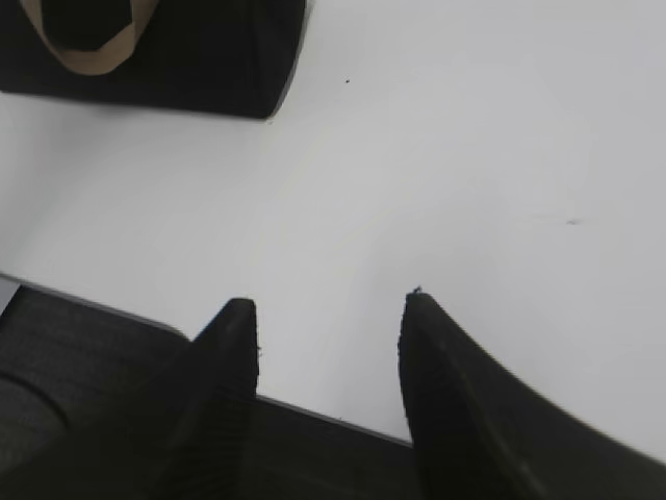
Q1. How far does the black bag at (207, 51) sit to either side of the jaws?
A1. Left: 0.083 m.

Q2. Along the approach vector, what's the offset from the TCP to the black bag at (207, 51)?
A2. 0.294 m.

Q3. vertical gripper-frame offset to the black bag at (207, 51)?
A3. Up: 0.038 m.

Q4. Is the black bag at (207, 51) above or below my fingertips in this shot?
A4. Above.

